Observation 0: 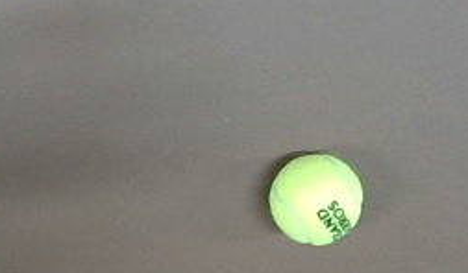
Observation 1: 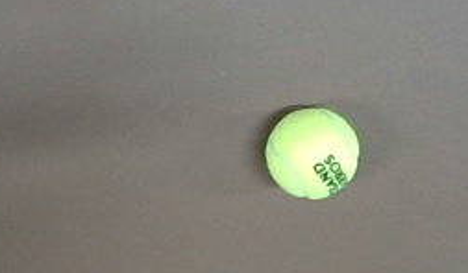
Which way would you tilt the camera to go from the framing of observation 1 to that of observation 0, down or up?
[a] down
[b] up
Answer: [b]
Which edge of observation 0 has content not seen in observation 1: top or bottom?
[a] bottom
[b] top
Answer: [b]
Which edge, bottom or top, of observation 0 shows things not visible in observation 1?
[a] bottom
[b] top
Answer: [b]
